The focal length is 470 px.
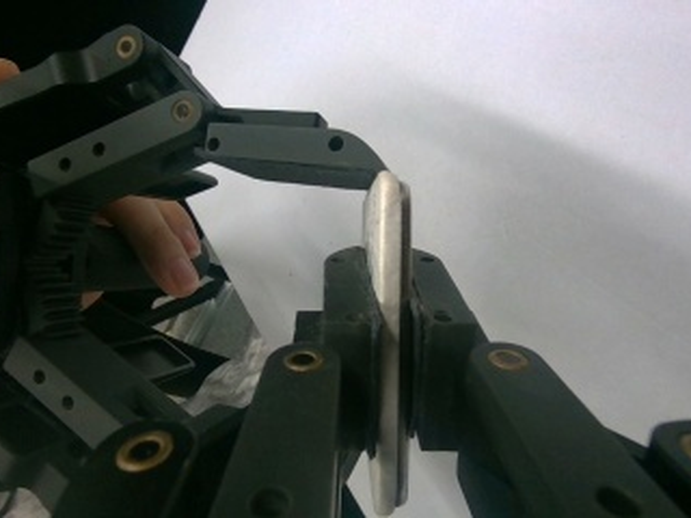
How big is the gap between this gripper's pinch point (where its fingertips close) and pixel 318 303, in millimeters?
125

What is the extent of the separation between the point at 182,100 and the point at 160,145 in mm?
11

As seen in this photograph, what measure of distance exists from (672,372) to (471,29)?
152 millimetres

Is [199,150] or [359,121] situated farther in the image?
[359,121]

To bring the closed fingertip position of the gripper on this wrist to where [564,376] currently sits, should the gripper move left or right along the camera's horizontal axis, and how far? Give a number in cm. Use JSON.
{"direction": "right", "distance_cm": 6.0}

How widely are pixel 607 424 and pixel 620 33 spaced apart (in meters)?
0.123

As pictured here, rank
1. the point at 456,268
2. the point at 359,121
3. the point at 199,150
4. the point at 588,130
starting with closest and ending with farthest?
the point at 199,150 → the point at 588,130 → the point at 456,268 → the point at 359,121

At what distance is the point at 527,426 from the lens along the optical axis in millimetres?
51

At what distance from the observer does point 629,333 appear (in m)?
0.134

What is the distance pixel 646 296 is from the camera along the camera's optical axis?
132 mm

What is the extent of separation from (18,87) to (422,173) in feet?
0.475

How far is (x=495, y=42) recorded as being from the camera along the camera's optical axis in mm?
189

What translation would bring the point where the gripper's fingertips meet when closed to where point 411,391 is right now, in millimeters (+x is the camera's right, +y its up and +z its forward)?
(3, -14, -39)

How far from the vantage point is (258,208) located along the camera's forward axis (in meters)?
0.298

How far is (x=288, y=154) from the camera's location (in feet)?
0.327

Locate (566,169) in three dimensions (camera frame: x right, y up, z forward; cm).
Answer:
(7.4, 3.0, 15.7)

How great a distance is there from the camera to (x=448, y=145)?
0.196m

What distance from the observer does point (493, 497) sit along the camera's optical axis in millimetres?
59

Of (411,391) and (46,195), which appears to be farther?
(46,195)

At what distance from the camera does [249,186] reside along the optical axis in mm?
312

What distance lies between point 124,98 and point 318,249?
0.138m

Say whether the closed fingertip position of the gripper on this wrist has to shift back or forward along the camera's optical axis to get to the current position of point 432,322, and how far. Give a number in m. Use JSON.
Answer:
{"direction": "back", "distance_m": 0.045}

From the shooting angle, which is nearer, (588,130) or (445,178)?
(588,130)

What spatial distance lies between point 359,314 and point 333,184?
0.048 m

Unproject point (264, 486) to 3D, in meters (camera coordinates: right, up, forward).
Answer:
(-0.007, -0.021, 0.043)

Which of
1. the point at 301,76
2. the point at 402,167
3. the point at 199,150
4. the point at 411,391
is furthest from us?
the point at 301,76

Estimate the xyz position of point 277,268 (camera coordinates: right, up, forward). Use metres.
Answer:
(-0.039, -0.006, 0.267)
